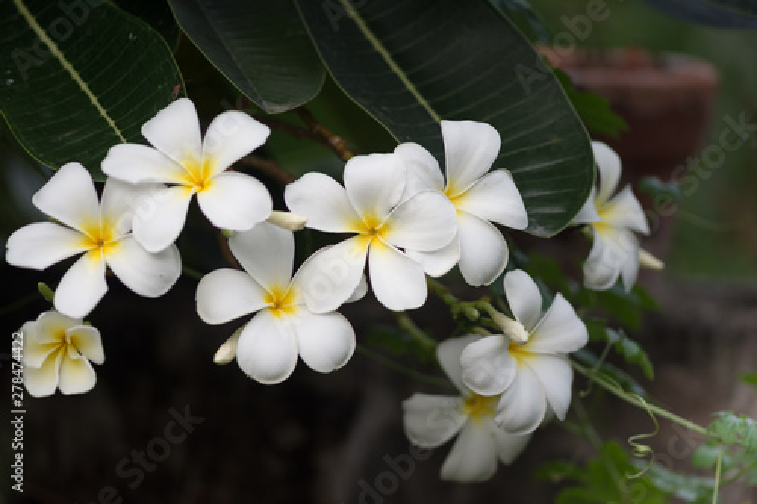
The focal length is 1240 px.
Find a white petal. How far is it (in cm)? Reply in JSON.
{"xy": [141, 165], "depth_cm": 49.6}
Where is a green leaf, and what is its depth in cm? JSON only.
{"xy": [592, 108], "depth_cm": 66.8}
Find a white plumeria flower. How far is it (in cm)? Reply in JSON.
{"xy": [90, 241], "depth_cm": 50.4}
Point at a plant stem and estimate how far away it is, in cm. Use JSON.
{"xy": [641, 401], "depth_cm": 58.8}
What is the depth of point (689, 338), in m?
1.000
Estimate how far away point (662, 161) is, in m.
0.984
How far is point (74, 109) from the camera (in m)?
0.550
